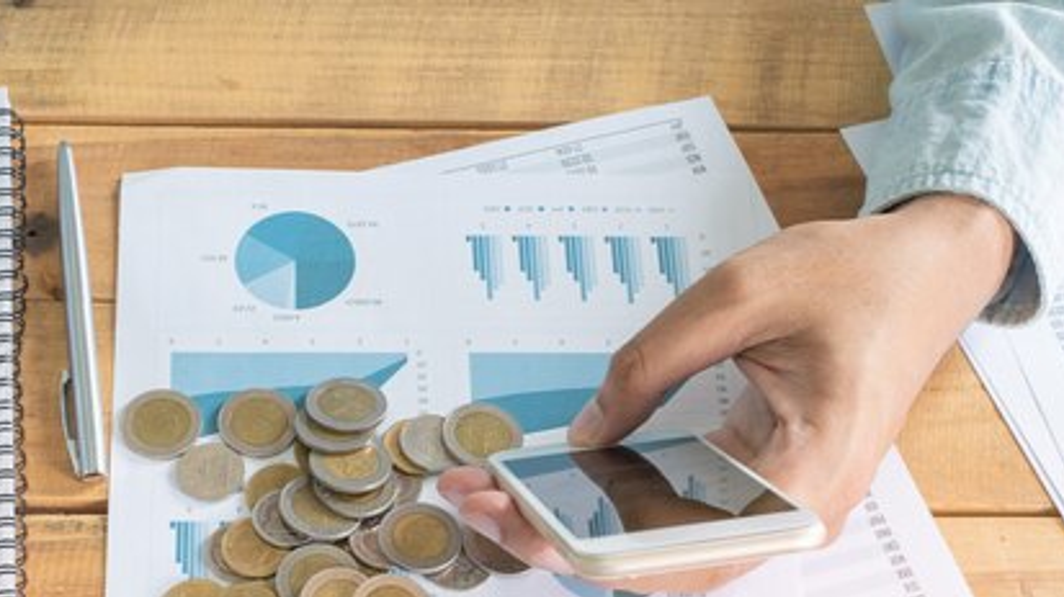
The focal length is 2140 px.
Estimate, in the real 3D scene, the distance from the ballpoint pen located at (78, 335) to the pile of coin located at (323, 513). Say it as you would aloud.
Eleven centimetres

